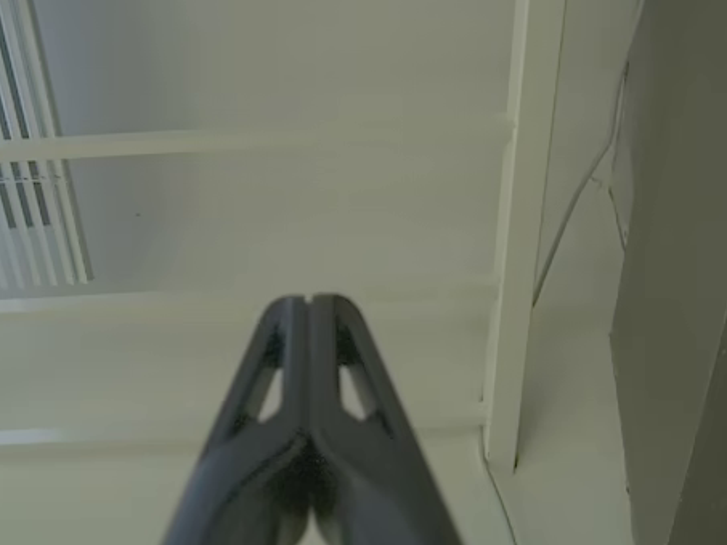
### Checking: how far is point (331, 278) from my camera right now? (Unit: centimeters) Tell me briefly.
Measured from the camera, point (331, 278) is 107.3 centimeters away.

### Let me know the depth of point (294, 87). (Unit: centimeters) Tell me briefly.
Measured from the camera, point (294, 87) is 95.0 centimeters away.

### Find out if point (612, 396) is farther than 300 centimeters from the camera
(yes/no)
no

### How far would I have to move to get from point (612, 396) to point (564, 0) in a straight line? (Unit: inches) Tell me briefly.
The straight-line distance between point (612, 396) and point (564, 0) is 21.1 inches.

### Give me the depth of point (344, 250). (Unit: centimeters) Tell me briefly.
From the lens, point (344, 250) is about 107.3 centimeters away.

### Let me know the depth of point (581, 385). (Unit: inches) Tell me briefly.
The distance from the camera to point (581, 385) is 41.1 inches.

